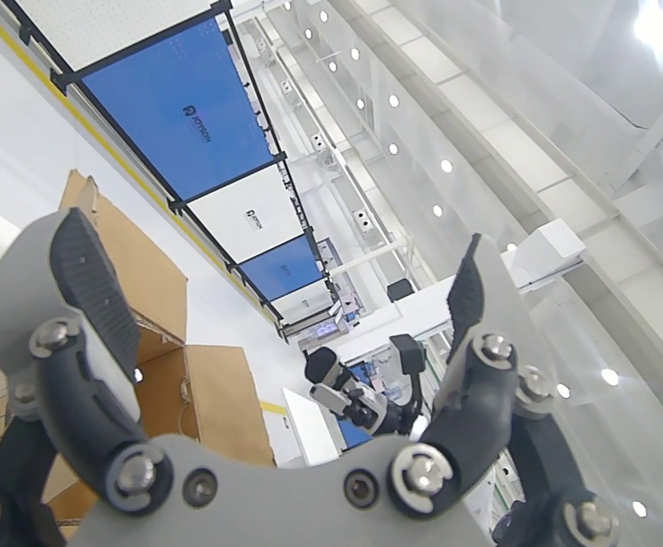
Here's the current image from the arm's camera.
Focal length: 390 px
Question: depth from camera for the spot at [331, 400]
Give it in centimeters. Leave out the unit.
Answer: 57.5

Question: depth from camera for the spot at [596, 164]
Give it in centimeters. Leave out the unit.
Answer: 686.7

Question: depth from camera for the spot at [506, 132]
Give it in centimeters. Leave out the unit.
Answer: 721.2

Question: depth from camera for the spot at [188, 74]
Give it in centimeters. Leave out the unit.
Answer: 226.8

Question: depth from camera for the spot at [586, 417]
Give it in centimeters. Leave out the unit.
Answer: 760.0

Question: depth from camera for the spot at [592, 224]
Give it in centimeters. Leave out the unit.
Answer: 690.5

